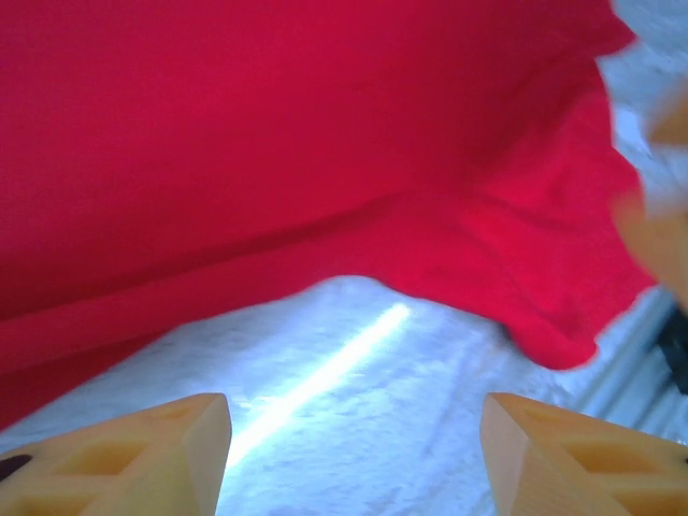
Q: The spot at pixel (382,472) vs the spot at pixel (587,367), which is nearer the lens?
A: the spot at pixel (382,472)
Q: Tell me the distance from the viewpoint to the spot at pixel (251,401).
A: 156 mm
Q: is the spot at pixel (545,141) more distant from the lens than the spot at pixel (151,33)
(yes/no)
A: yes
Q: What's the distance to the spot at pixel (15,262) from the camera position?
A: 124 mm
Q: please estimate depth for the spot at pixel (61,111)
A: 130 mm
